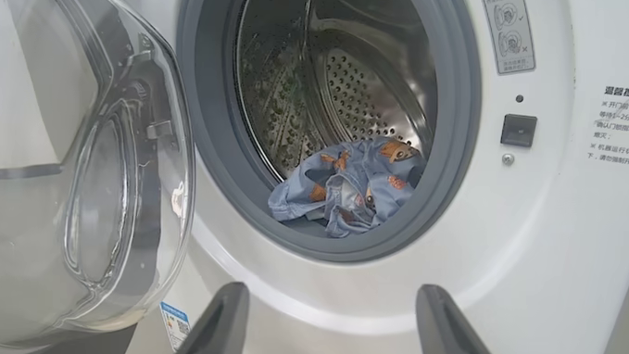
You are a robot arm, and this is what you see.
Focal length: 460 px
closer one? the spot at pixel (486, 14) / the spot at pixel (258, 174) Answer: The spot at pixel (486, 14).
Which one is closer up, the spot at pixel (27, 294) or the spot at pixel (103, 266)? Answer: The spot at pixel (27, 294).
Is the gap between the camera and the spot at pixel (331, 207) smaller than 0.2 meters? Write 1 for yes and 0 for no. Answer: 0
